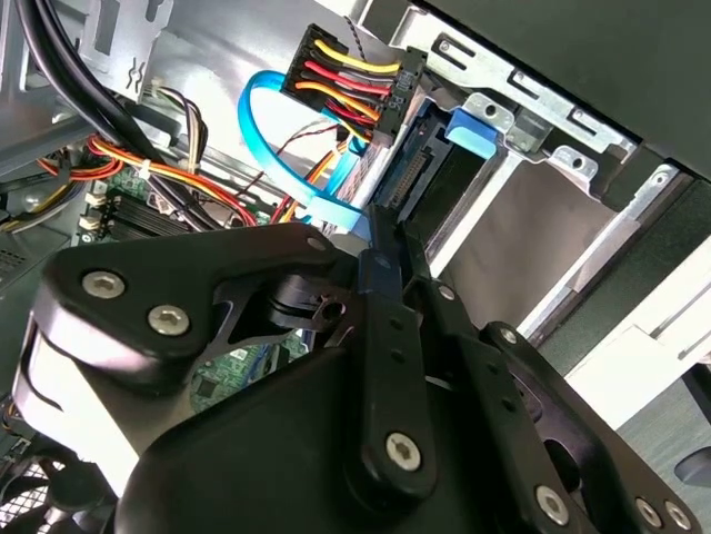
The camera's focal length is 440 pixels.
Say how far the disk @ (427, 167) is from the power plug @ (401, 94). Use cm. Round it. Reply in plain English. approx 4 centimeters
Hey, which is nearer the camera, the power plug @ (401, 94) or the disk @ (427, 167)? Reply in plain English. the power plug
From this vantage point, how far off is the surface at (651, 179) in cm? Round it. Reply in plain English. Looks like 14 centimeters.
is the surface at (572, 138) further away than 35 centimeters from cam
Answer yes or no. No.
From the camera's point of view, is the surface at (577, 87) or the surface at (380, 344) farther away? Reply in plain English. I'd go with the surface at (577, 87).
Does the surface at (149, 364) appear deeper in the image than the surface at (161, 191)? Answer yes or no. No.
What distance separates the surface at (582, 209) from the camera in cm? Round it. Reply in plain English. Maybe 18 centimeters.
